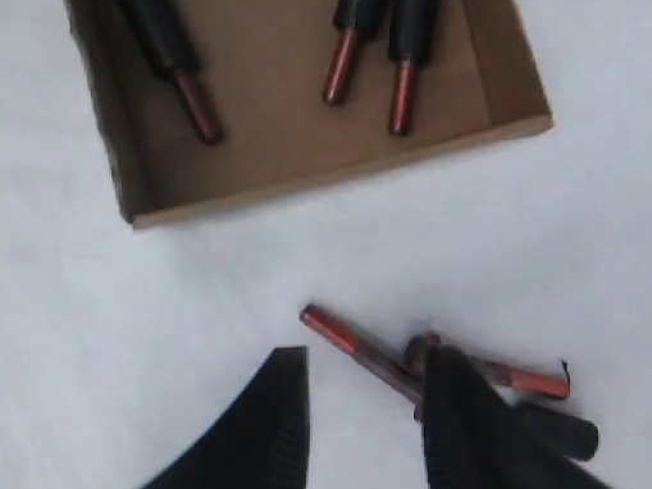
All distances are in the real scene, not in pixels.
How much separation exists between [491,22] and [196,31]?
0.113m

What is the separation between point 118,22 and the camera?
24.5 cm

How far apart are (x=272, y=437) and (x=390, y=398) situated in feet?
0.633

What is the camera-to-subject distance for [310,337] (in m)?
0.265

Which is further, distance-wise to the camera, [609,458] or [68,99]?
[609,458]

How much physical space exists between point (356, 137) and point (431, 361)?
0.528ft

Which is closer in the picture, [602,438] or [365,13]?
[365,13]

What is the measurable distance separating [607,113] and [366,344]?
14.3cm

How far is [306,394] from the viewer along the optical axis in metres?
0.111

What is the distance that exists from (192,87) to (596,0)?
0.171 m

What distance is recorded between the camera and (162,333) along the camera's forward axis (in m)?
0.259

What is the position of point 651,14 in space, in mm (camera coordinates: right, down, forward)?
(139, -98, 263)

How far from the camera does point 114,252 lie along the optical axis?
254mm

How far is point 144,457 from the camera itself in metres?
0.265

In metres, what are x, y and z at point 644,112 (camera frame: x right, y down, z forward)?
(0.138, -0.057, 0.267)

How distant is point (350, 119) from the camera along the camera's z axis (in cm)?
25.4

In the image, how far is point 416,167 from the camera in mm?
261

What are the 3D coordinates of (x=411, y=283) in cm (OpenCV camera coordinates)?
(3.6, 1.7, 26.6)

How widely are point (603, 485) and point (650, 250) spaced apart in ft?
0.759

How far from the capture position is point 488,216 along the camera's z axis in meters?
0.266
